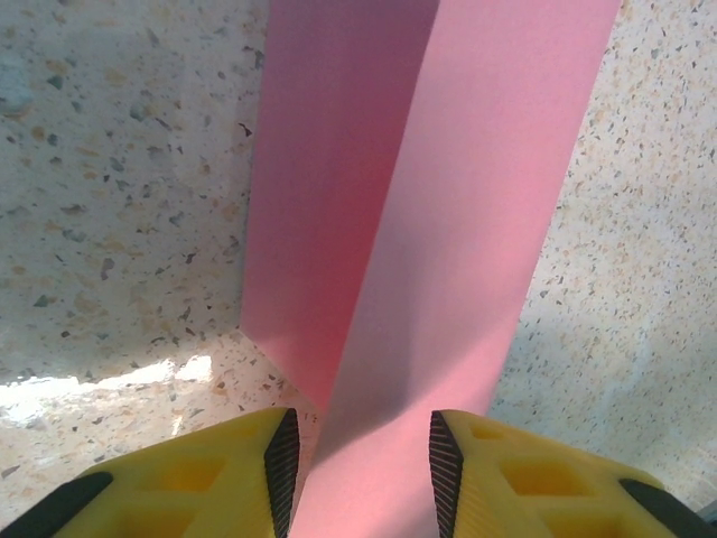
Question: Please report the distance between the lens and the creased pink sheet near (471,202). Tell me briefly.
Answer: 9.8 cm.

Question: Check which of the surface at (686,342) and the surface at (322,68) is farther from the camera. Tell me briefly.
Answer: The surface at (686,342) is deeper.

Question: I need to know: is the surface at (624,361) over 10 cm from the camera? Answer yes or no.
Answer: Yes.

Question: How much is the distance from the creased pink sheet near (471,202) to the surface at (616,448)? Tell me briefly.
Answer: About 22.9 cm.

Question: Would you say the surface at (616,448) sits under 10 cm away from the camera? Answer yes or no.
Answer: No.

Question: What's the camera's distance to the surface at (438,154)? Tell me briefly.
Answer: Approximately 8.5 cm.

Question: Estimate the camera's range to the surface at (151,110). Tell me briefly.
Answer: Roughly 8.8 cm.

